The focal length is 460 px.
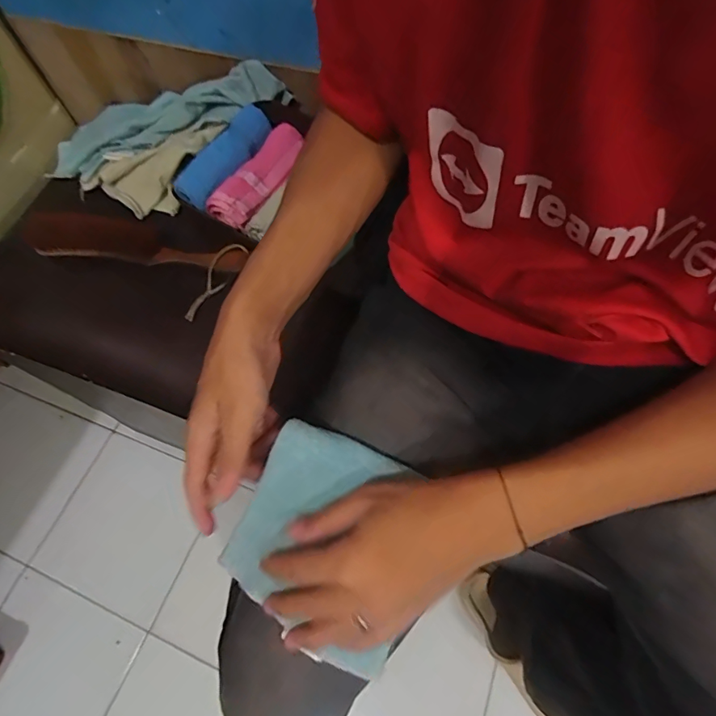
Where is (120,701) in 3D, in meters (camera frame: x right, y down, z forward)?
(-0.431, 0.622, 0.832)

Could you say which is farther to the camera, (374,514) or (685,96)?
(374,514)

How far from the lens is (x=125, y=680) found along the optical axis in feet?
2.758

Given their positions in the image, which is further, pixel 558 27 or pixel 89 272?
pixel 89 272

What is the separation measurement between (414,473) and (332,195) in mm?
217

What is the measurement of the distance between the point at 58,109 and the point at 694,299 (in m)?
0.962

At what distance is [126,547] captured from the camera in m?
0.872

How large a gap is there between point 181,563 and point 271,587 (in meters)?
0.698

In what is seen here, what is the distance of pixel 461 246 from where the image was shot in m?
0.334

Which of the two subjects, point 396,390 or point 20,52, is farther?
point 20,52

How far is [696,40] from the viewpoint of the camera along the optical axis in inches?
6.78

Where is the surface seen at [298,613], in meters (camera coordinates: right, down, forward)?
(-0.039, 0.166, 0.299)

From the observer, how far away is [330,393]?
400 millimetres

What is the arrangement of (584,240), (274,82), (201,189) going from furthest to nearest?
(274,82)
(201,189)
(584,240)

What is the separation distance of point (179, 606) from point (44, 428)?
62.9 centimetres

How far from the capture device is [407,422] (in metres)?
0.352

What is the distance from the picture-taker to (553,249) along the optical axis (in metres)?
0.301

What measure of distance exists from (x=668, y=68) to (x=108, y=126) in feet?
2.033

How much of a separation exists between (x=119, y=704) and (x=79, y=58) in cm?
107.3

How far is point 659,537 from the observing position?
0.339 meters

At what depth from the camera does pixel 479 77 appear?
23.3 centimetres

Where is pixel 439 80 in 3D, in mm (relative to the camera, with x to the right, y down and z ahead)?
(45, -153, 254)

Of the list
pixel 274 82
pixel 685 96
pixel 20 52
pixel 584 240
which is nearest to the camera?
pixel 685 96
